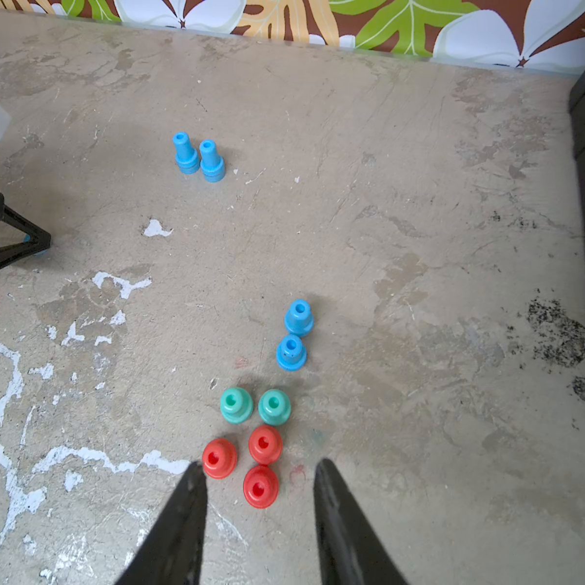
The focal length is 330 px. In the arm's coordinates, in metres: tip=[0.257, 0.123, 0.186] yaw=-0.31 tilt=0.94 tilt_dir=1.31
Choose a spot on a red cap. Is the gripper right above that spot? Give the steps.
Red cap: at (264, 439)
Where the gripper would land: (273, 476)
Gap right in the picture ≈ -0.006 m
Gap up in the picture ≈ 0.021 m
Picture right, in the arm's axes = (cos(yaw), sin(yaw)) = (cos(-0.31), sin(-0.31)) = (0.952, -0.305)
Picture up, in the arm's axes = (-sin(yaw), cos(yaw)) = (0.305, 0.952)
Move = gap right × picture right + gap up × picture up = -0.006 × (0.952, -0.305) + 0.021 × (0.305, 0.952) = (0.001, 0.022) m
New position = tip + move = (0.257, 0.123) + (0.001, 0.022) = (0.258, 0.145) m
Length of the move = √(0.001² + 0.022²) = 0.022 m
Lined up (within 0.02 m)? 0.022 ≥ 0.02, so no
